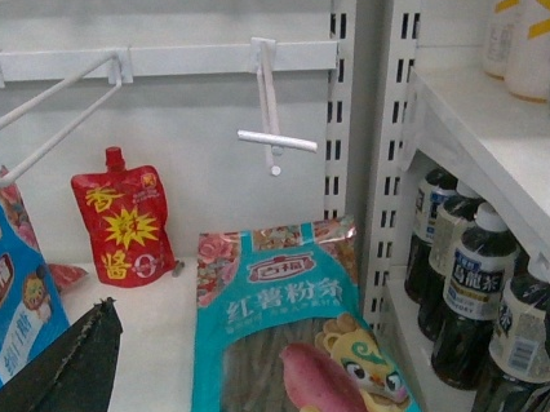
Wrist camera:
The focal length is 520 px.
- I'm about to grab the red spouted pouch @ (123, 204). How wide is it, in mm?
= 94
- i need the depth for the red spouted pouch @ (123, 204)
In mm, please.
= 588
